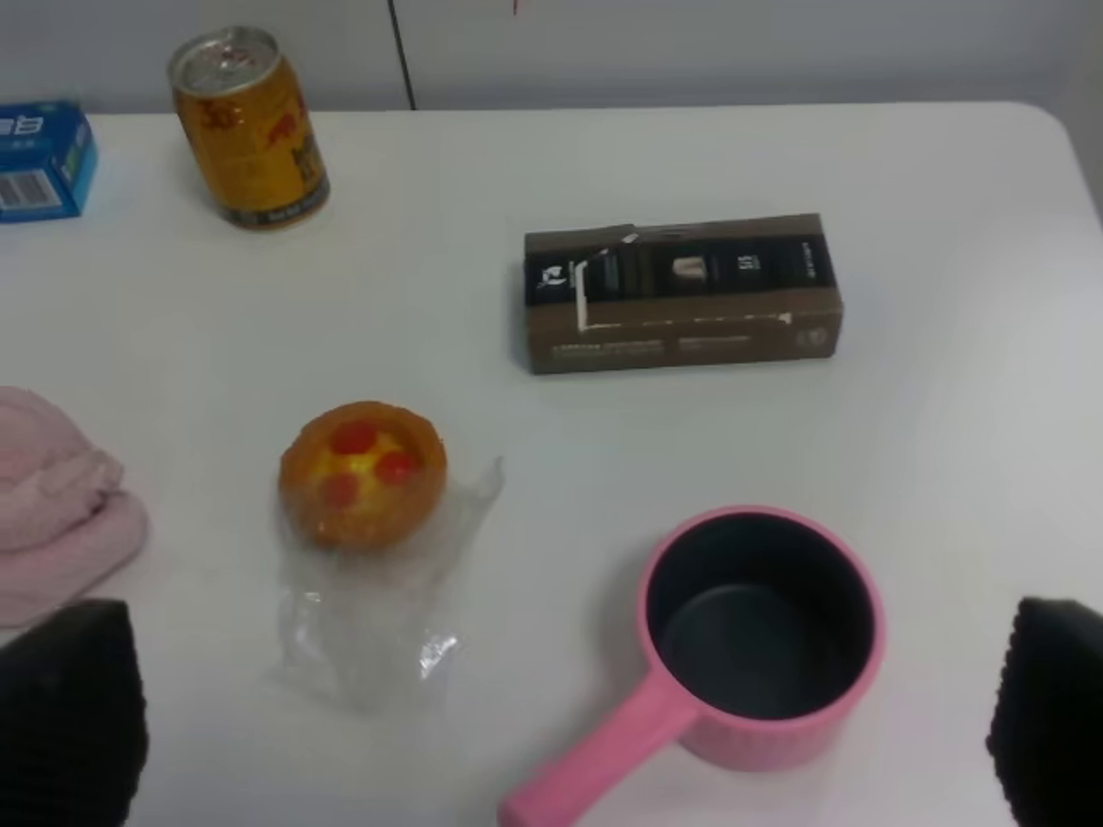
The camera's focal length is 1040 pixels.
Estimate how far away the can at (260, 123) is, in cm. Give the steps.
Real size ≈ 6.2 cm
Edges: (190, 147), (307, 108)
Size in the image = sqrt((307 - 190)^2 + (147 - 108)^2) = 123 px
Depth = focal length * real size / size in the image = 1040 * 6.2 / 123 = 52.4 cm
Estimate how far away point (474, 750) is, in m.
0.372
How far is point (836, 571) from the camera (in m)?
0.364
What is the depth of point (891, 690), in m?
0.374
